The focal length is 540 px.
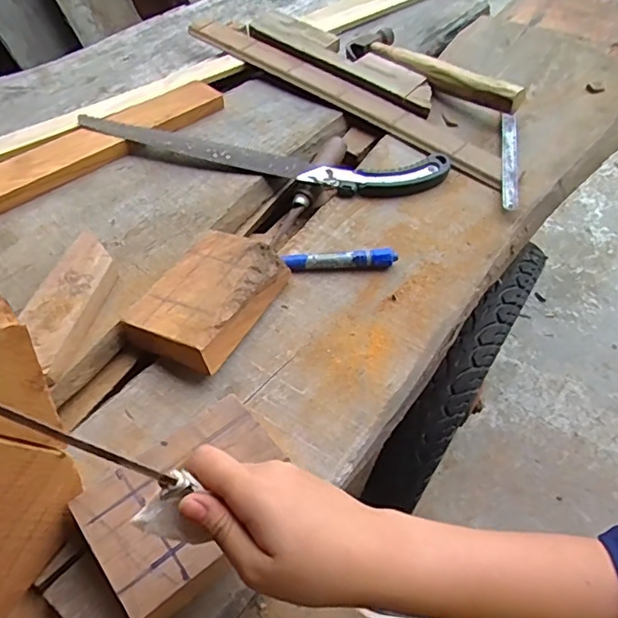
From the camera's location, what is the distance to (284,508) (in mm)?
301

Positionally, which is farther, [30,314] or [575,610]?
[30,314]

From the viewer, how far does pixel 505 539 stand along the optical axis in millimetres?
342

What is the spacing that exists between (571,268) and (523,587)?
133.1 centimetres

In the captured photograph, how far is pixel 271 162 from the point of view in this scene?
70.4 cm

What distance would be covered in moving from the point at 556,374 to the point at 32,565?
3.983ft

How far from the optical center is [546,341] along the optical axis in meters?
1.36

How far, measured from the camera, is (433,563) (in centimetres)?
31.4

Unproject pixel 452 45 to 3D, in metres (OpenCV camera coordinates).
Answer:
(0.242, -0.444, 0.911)

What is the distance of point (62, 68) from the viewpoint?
0.88m

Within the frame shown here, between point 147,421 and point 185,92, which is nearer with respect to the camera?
point 147,421

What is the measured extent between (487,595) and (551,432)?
1.02 meters

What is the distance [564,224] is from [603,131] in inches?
33.65

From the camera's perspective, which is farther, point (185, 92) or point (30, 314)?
point (185, 92)

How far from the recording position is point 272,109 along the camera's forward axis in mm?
814

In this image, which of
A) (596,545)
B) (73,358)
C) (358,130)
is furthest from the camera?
(358,130)

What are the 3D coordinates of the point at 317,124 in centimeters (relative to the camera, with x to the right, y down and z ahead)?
(1.2, -26.5, 77.7)

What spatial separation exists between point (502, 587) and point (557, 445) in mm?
998

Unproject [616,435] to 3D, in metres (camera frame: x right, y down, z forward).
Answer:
(0.693, 0.285, 1.220)

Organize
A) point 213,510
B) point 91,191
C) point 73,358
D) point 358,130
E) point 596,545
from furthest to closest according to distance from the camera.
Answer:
point 358,130
point 91,191
point 73,358
point 596,545
point 213,510

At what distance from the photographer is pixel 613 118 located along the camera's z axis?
0.80m

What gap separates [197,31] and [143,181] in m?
0.36

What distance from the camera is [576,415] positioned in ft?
4.11
